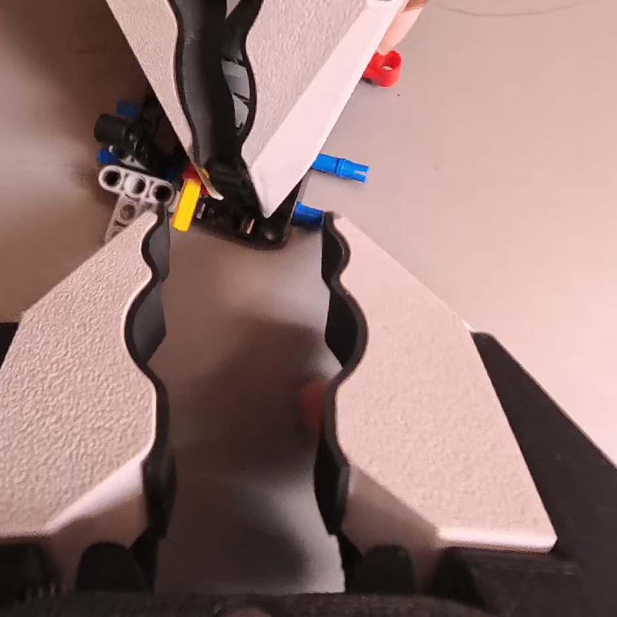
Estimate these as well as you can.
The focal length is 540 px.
What's the 3D distance the spot at (513, 463) to the spot at (311, 568)? (Unit: mm) Digits only.
=> 95
What's the 3D distance the spot at (272, 533) to the spot at (411, 456)? (Unit: mm) Digits only.
=> 92
What's the 3D distance the spot at (424, 454) to the spot at (363, 97)? (Unit: mm) Digits only.
=> 121
For this image, is the camera closer to the spot at (411, 456) or not, when compared with the spot at (585, 342)? Return a boolean.
=> true
The spot at (272, 533) nearer to the lens than the spot at (513, 463)? Return a boolean.
=> false
Nearer to camera: the spot at (424, 454), or the spot at (311, 568)?
=> spot at (424, 454)
